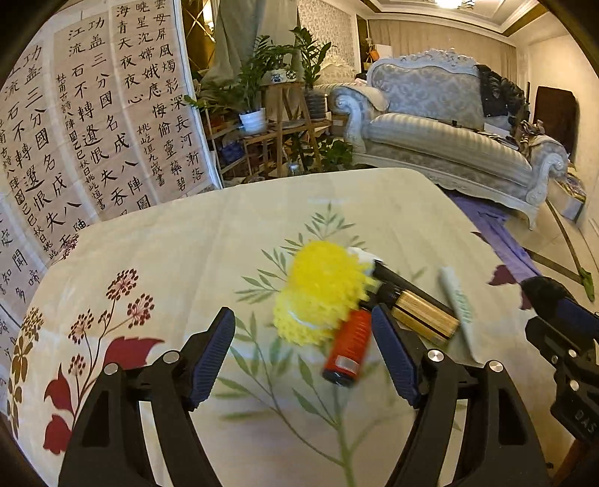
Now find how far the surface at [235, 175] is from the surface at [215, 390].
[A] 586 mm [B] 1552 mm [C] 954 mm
B
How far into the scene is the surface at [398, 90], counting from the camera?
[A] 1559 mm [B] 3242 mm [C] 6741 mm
A
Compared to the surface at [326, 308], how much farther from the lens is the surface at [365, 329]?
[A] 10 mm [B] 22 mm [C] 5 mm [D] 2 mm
B
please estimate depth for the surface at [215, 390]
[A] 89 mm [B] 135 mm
B
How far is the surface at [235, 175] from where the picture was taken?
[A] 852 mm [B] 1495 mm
B
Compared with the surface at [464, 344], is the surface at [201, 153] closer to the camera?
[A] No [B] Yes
A
